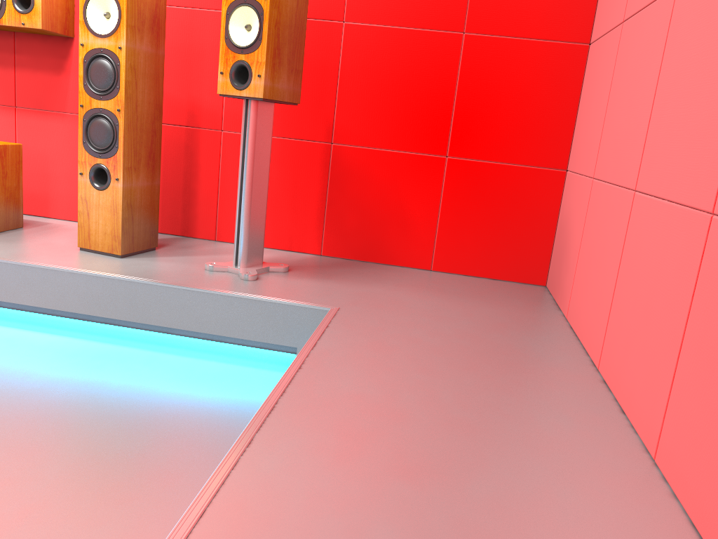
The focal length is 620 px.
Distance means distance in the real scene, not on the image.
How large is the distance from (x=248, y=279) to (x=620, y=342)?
4.18 feet

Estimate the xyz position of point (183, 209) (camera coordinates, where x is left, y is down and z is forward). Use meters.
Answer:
(0.81, -0.28, 2.87)

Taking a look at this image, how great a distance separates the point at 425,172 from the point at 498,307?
713 millimetres

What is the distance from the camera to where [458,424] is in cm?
131

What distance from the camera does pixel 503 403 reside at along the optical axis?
4.73 ft

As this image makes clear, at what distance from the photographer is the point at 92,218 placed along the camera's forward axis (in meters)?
2.38

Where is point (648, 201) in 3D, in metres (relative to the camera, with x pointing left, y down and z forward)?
(-0.70, -0.16, 1.50)

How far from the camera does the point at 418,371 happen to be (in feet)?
5.18

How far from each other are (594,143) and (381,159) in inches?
35.3

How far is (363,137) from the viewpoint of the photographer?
8.78 ft

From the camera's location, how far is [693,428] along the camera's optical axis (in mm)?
1088

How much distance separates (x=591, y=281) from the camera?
1.93 m

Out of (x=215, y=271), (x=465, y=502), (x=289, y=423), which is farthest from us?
(x=215, y=271)

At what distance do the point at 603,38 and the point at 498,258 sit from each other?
37.4 inches

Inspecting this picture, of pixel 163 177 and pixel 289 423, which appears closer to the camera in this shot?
pixel 289 423

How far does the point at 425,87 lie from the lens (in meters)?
2.60

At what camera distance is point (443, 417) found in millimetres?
1336

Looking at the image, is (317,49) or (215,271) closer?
(215,271)

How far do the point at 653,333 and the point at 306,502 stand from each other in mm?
834

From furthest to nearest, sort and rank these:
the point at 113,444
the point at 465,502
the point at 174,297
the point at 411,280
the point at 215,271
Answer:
the point at 411,280
the point at 215,271
the point at 174,297
the point at 113,444
the point at 465,502

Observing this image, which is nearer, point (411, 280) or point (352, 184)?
point (411, 280)

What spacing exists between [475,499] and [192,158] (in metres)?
2.19

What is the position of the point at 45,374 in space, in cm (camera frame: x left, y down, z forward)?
(96, 32, 190)
